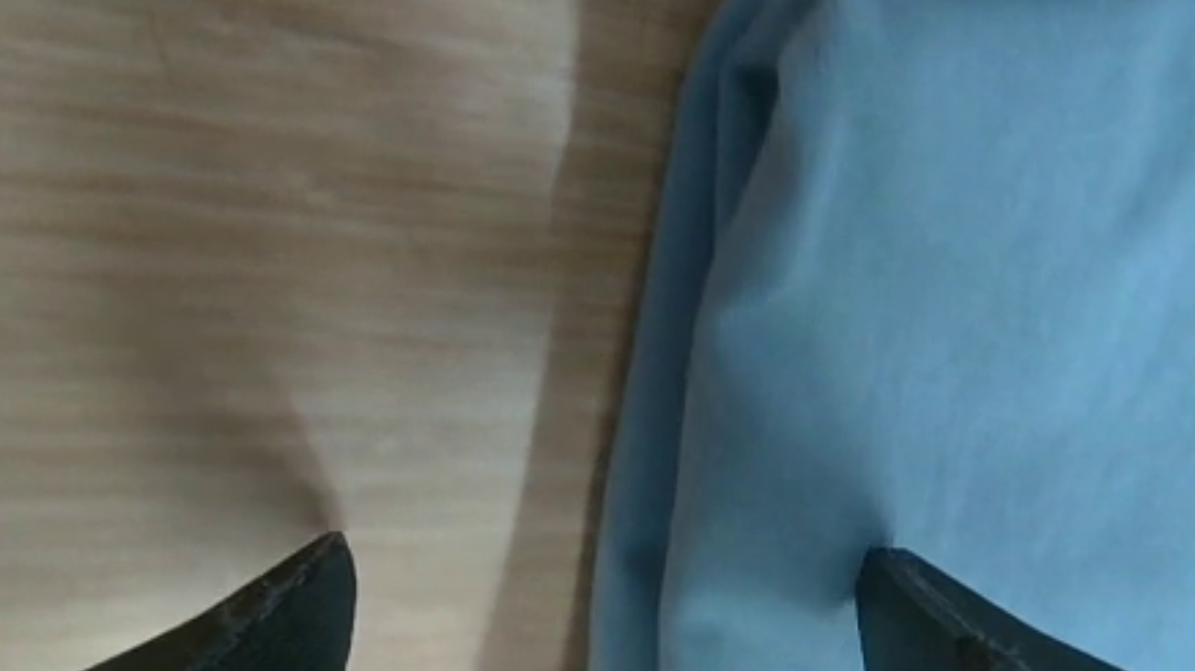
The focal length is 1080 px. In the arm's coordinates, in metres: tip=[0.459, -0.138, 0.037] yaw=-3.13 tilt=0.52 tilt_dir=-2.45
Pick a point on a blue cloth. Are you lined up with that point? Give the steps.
Blue cloth: pixel (1083, 269)
Where the gripper would land: (559, 480)
Offset right in the picture ~ 0.076 m
Offset up in the picture ~ 0.030 m
Picture right, in the arm's axes = (cos(yaw), sin(yaw)) = (cos(-3.13), sin(-3.13)) = (-1.000, -0.012)
Picture up, in the arm's axes = (-sin(yaw), cos(yaw)) = (0.012, -1.000)
Move = offset right * picture right + offset up * picture up = 0.076 * (-1.000, -0.012) + 0.030 * (0.012, -1.000) = (-0.076, -0.031) m
Goal = tip + move = (0.459, -0.138) + (-0.076, -0.031) = (0.383, -0.169) m
Length of the move = sqrt((-0.076)**2 + (-0.031)**2) = 0.082 m
Lined up (within 0.02 m)? 0.082 >= 0.02, so no
